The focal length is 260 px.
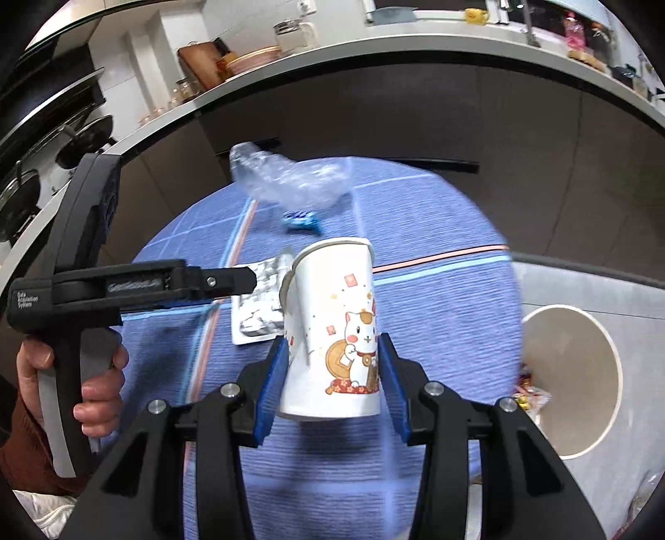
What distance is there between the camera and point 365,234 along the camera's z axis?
0.256 meters

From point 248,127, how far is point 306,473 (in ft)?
3.315

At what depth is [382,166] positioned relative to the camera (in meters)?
0.353

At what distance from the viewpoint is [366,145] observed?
0.736 meters

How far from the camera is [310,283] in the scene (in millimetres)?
122

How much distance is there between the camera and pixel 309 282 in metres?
0.122

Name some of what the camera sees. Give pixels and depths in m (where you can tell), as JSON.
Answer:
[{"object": "pouch", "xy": [260, 307], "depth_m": 0.208}, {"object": "round white bin", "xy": [611, 353]}, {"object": "upright white paper cup", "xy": [332, 315], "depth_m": 0.112}, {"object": "cluttered counter", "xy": [415, 37]}]

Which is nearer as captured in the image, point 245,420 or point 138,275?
point 245,420

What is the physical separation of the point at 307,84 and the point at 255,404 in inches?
33.00

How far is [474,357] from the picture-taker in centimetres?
14.5

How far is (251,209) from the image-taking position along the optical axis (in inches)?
14.02

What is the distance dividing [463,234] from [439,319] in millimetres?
99

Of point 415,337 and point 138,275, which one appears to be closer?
point 138,275

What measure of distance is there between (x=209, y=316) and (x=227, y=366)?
0.065 metres

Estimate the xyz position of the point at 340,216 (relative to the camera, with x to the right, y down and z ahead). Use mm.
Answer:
(8, -69, 289)

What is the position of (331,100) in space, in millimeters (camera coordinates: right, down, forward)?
(-7, -537, 648)

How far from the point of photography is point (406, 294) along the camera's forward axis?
0.195 m

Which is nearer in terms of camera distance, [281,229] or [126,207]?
[281,229]
